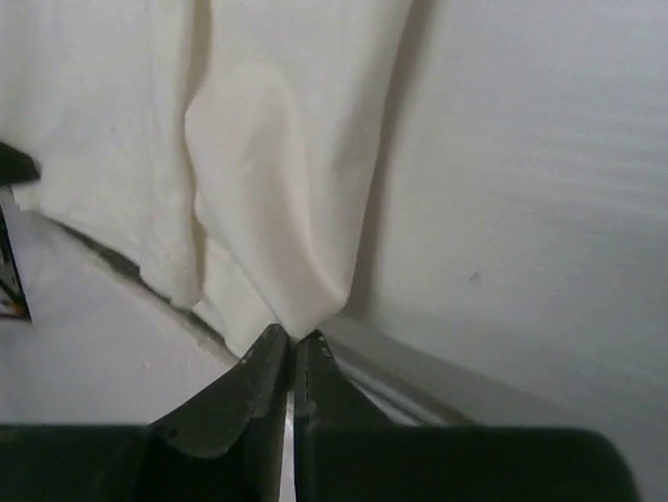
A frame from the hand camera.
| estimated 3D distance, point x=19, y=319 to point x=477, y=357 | 43 centimeters. |
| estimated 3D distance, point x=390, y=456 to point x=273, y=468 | 8 centimeters. |
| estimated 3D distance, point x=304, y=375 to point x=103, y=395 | 29 centimeters. |
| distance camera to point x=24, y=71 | 26 centimeters. |
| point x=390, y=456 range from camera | 3 centimeters. |
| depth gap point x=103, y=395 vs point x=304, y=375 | 24 centimeters. |
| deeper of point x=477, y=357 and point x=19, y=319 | Point x=19, y=319. |
